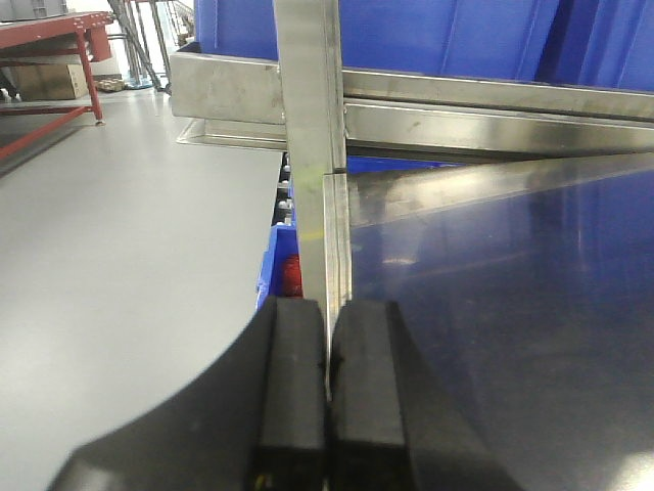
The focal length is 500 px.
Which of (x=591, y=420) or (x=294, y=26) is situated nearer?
(x=591, y=420)

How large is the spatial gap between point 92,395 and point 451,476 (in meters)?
1.39

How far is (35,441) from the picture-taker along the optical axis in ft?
3.75

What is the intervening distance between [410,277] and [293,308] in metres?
0.27

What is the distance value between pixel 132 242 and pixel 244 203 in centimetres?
52.6

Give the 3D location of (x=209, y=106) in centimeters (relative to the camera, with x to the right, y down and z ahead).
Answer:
(-12.0, -13.5, 58.3)

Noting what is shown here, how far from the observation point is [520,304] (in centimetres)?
33.5

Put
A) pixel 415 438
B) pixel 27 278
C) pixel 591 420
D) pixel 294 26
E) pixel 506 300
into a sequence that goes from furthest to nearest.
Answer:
pixel 27 278, pixel 294 26, pixel 506 300, pixel 591 420, pixel 415 438

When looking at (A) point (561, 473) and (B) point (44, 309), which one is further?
(B) point (44, 309)

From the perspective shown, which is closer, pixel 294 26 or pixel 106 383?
pixel 294 26

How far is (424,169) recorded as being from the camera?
556mm

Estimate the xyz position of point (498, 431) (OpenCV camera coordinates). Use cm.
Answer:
(8.9, 10.1, 24.7)

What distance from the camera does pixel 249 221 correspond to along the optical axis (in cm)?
211.7

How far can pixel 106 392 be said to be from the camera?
127.6cm

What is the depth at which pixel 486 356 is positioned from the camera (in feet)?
0.96

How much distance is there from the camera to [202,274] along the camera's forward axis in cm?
176.1

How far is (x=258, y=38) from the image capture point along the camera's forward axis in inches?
24.64

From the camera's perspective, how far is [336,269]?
0.39m

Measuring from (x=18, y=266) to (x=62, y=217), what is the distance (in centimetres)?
40.7

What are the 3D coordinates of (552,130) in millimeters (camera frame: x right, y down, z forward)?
(265, -105, 564)

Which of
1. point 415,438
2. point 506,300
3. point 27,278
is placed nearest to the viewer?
point 415,438

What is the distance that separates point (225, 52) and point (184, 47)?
0.172ft

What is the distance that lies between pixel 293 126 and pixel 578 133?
319mm
